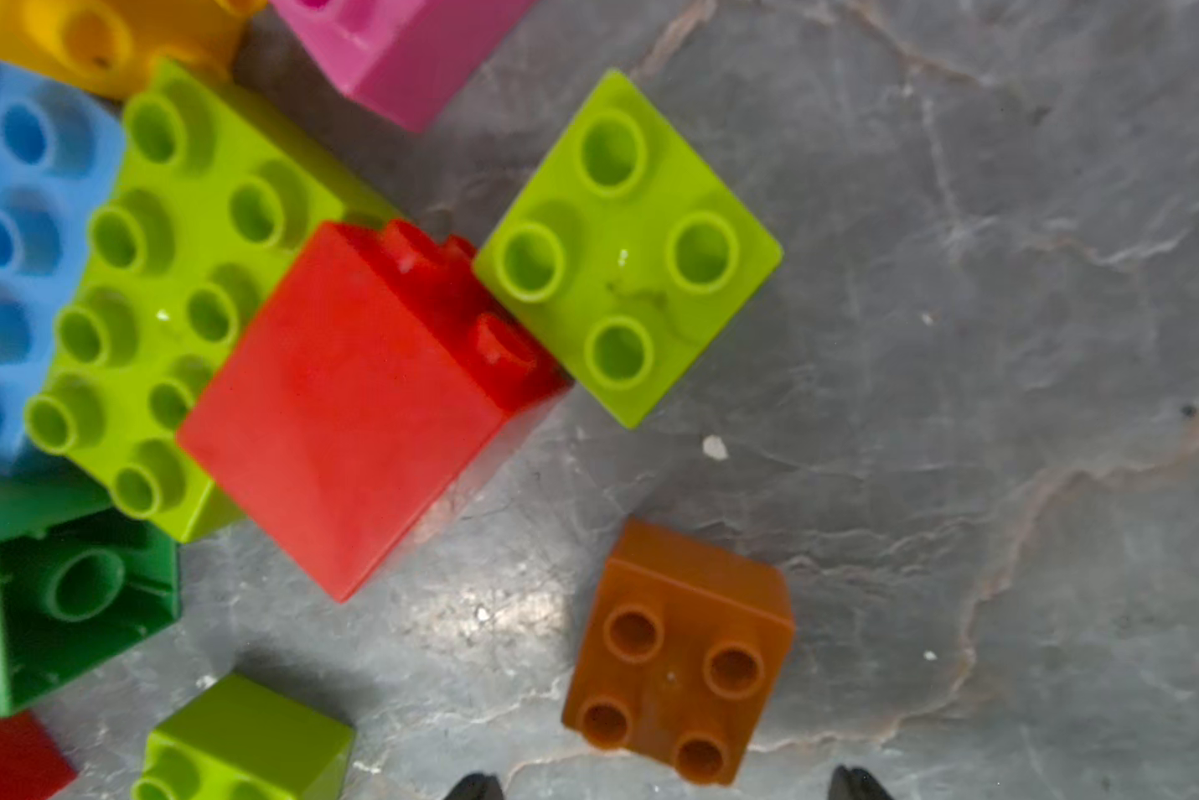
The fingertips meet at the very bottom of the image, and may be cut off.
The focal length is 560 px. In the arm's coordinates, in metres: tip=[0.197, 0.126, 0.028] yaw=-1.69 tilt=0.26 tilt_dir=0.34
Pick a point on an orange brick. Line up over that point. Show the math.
Orange brick: pixel (690, 625)
Where the gripper would land: (682, 716)
Offset right in the picture ≈ 0.003 m
Offset up in the picture ≈ 0.030 m
Picture right, in the arm's axes = (cos(yaw), sin(yaw)) = (cos(-1.69), sin(-1.69)) = (-0.119, -0.993)
Picture up, in the arm's axes = (-sin(yaw), cos(yaw)) = (0.993, -0.119)
Move = offset right * picture right + offset up * picture up = 0.003 * (-0.119, -0.993) + 0.030 * (0.993, -0.119) = (0.029, -0.007) m
New position = tip + move = (0.197, 0.126) + (0.029, -0.007) = (0.226, 0.119) m
Length of the move = sqrt(0.029^2 + (-0.007)^2) = 0.030 m
Lined up already (within 0.02 m)? 0.030 >= 0.02, so no
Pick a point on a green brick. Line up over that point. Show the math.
Green brick: pixel (628, 255)
Where the gripper would land: (682, 716)
Offset right in the picture ≈ -0.006 m
Offset up in the picture ≈ 0.081 m
Picture right, in the arm's axes = (cos(yaw), sin(yaw)) = (cos(-1.69), sin(-1.69)) = (-0.119, -0.993)
Picture up, in the arm's axes = (-sin(yaw), cos(yaw)) = (0.993, -0.119)
Move = offset right * picture right + offset up * picture up = -0.006 * (-0.119, -0.993) + 0.081 * (0.993, -0.119) = (0.081, -0.004) m
New position = tip + move = (0.197, 0.126) + (0.081, -0.004) = (0.278, 0.122) m
Length of the move = sqrt(0.081^2 + (-0.004)^2) = 0.081 m
Lined up already (within 0.02 m)? 0.081 >= 0.02, so no
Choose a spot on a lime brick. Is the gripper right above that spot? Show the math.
Lime brick: pixel (238, 789)
Where the gripper would land: (682, 716)
Offset right in the picture ≈ -0.087 m
Offset up in the picture ≈ -0.011 m
Picture right, in the arm's axes = (cos(yaw), sin(yaw)) = (cos(-1.69), sin(-1.69)) = (-0.119, -0.993)
Picture up, in the arm's axes = (-sin(yaw), cos(yaw)) = (0.993, -0.119)
Move = offset right * picture right + offset up * picture up = -0.087 * (-0.119, -0.993) + (-0.011) * (0.993, -0.119) = (-0.001, 0.088) m
New position = tip + move = (0.197, 0.126) + (-0.001, 0.088) = (0.196, 0.214) m
Length of the move = sqrt((-0.001)^2 + 0.088^2) = 0.088 m
Lined up (within 0.02 m)? 0.088 >= 0.02, so no
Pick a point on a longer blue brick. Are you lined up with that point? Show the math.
Longer blue brick: pixel (3, 150)
Where the gripper would land: (682, 716)
Offset right in the picture ≈ -0.098 m
Offset up in the picture ≈ 0.095 m
Picture right, in the arm's axes = (cos(yaw), sin(yaw)) = (cos(-1.69), sin(-1.69)) = (-0.119, -0.993)
Picture up, in the arm's axes = (-sin(yaw), cos(yaw)) = (0.993, -0.119)
Move = offset right * picture right + offset up * picture up = -0.098 * (-0.119, -0.993) + 0.095 * (0.993, -0.119) = (0.106, 0.086) m
New position = tip + move = (0.197, 0.126) + (0.106, 0.086) = (0.303, 0.212) m
Length of the move = sqrt(0.106^2 + 0.086^2) = 0.136 m
Lined up (within 0.02 m)? 0.136 >= 0.02, so no
